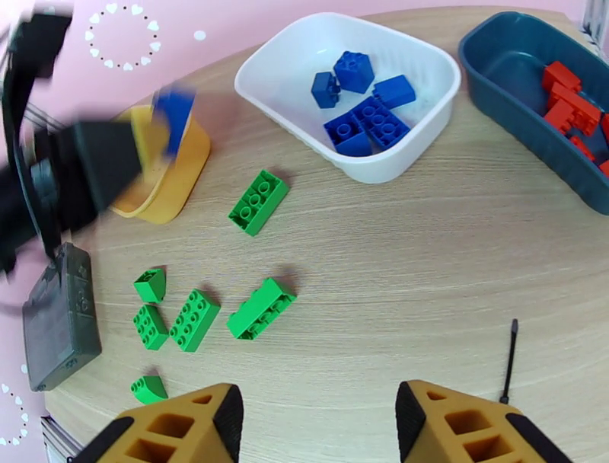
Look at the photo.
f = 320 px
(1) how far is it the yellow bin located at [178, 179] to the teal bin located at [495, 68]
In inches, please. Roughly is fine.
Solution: About 16 inches.
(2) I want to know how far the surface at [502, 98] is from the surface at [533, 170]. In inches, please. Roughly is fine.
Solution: About 3 inches.
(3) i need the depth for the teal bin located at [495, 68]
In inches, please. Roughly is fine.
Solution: About 11 inches.
